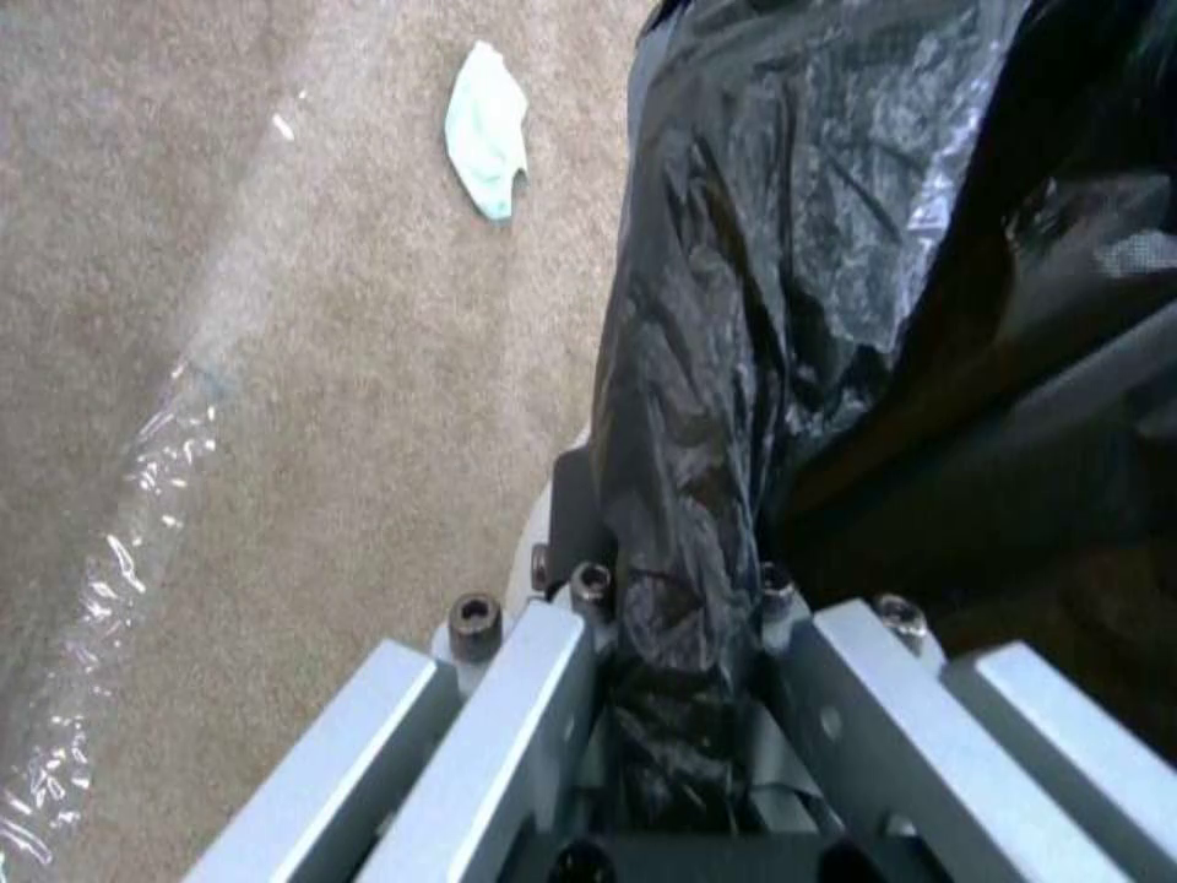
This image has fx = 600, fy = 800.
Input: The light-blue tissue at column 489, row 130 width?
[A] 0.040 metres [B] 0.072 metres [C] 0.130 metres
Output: B
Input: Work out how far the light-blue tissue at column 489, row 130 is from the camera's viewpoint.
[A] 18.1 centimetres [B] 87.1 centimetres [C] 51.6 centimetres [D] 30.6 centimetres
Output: C
